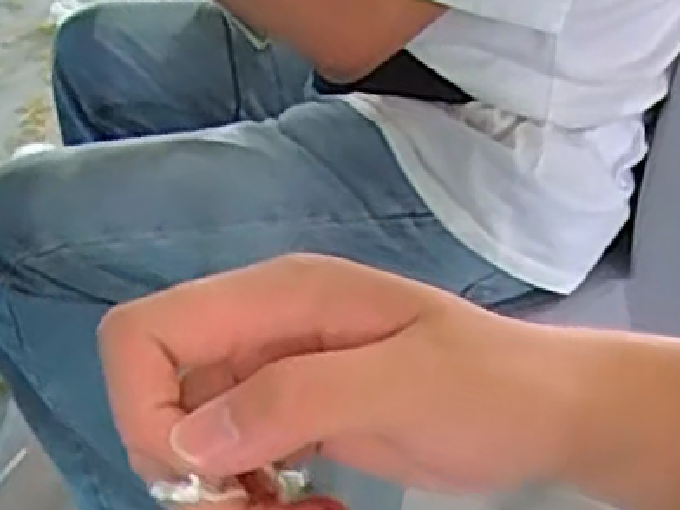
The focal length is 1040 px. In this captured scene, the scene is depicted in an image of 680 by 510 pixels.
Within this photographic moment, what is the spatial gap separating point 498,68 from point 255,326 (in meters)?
0.62

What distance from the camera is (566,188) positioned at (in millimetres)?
846

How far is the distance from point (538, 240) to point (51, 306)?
404mm

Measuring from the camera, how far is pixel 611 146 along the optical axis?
0.88 m

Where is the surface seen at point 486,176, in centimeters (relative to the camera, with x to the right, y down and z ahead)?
(11.7, -6.3, 84.0)

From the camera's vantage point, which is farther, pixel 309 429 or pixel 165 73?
pixel 165 73

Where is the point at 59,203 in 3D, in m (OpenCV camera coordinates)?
(-0.226, -0.041, 0.830)

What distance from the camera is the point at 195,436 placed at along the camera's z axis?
0.23m

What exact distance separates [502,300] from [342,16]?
308mm

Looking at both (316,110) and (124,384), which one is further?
(316,110)

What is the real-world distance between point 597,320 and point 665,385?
0.68 meters

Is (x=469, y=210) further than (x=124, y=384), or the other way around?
(x=469, y=210)

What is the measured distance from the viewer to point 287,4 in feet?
2.52

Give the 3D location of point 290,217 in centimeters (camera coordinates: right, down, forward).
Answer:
(-4.1, -3.1, 85.8)

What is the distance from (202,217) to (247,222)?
0.04 meters

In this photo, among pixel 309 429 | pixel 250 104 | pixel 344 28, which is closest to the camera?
pixel 309 429

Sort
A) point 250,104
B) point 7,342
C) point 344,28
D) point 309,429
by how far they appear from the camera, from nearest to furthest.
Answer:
point 309,429 → point 344,28 → point 7,342 → point 250,104

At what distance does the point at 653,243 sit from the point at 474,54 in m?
0.26

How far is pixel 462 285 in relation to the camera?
0.91m

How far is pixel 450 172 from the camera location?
841mm

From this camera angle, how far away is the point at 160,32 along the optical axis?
1.11 m

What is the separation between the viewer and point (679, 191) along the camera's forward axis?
92.5cm

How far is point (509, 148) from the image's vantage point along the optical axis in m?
0.83
